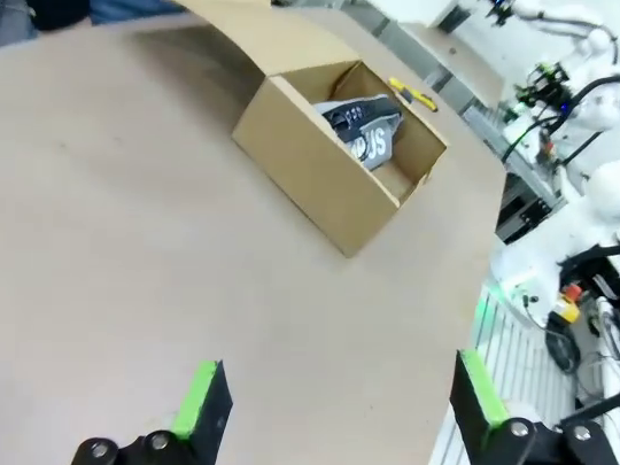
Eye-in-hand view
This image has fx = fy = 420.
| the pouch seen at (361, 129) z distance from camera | 43 centimeters |
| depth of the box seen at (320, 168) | 40 centimeters |
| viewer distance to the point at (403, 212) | 55 centimeters |
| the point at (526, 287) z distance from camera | 83 centimeters |
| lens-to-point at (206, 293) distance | 32 centimeters |
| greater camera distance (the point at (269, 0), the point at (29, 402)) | the point at (269, 0) |
